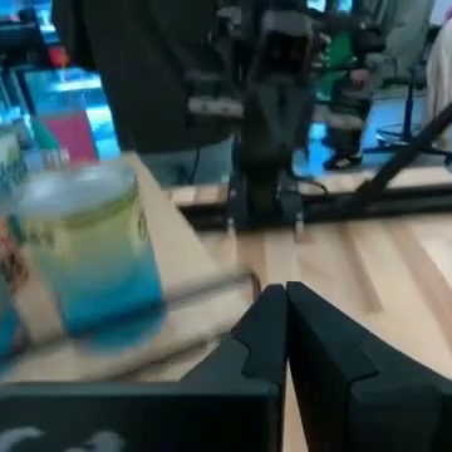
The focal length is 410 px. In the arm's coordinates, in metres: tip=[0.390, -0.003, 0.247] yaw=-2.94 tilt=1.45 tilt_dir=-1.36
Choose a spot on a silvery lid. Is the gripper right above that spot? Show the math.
Silvery lid: at (60, 193)
Going straight down, the gripper lands: below the picture
Error right in the picture ~ -0.107 m
Error up in the picture ~ 0.108 m
Picture right, in the arm's axes = (cos(yaw), sin(yaw)) = (cos(-2.94), sin(-2.94)) = (-0.980, -0.200)
Picture up, in the arm's axes = (-sin(yaw), cos(yaw)) = (0.200, -0.980)
Move = error right * picture right + error up * picture up = -0.107 * (-0.980, -0.200) + 0.108 * (0.200, -0.980) = (0.126, -0.084) m
Target = tip + move = (0.390, -0.003) + (0.126, -0.084) = (0.516, -0.087) m
Length of the move = sqrt(0.126**2 + (-0.084)**2) = 0.151 m
Lined up (within 0.02 m)? 0.151 >= 0.02, so no
